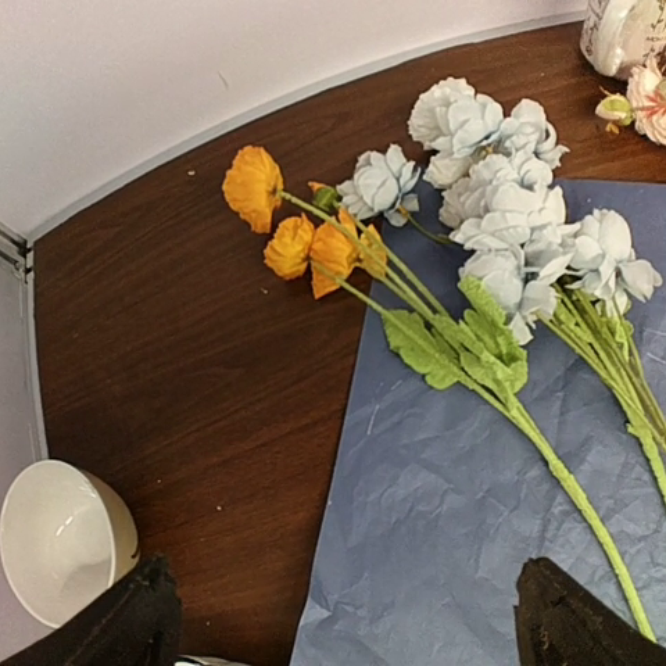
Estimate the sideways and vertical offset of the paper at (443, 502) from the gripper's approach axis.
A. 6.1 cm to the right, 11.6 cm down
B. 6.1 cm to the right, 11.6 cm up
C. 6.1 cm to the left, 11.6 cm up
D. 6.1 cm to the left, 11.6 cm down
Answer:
A. 6.1 cm to the right, 11.6 cm down
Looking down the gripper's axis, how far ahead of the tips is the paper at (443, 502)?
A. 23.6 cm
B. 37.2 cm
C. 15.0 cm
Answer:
C. 15.0 cm
